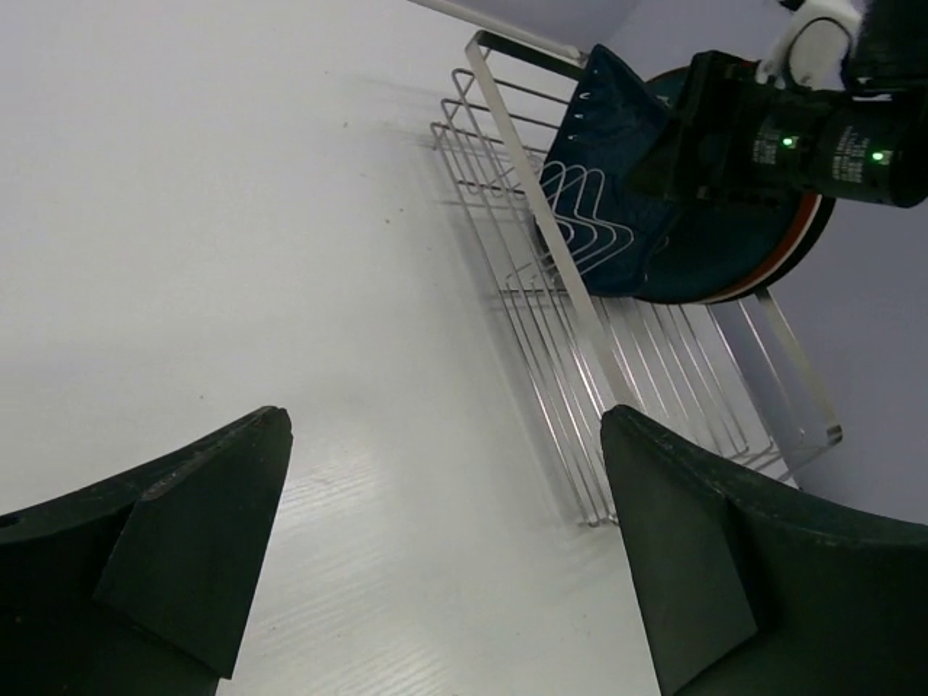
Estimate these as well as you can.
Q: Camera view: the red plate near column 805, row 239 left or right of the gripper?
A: right
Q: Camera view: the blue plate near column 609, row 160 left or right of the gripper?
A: right
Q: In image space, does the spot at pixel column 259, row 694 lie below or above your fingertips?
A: below
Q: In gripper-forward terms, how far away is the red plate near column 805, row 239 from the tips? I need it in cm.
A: 28.9 centimetres
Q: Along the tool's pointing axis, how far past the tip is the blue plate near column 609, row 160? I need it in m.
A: 0.359 metres
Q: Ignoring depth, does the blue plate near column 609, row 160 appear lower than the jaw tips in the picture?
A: no
